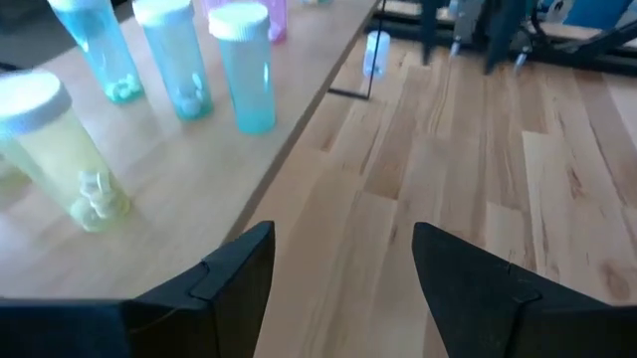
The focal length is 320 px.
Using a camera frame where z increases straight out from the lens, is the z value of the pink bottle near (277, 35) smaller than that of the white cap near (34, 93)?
no

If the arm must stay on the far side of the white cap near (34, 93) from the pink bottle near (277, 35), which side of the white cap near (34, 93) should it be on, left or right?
left

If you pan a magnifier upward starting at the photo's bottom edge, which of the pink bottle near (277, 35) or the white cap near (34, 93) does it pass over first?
the white cap

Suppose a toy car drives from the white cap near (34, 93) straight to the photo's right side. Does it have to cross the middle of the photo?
yes

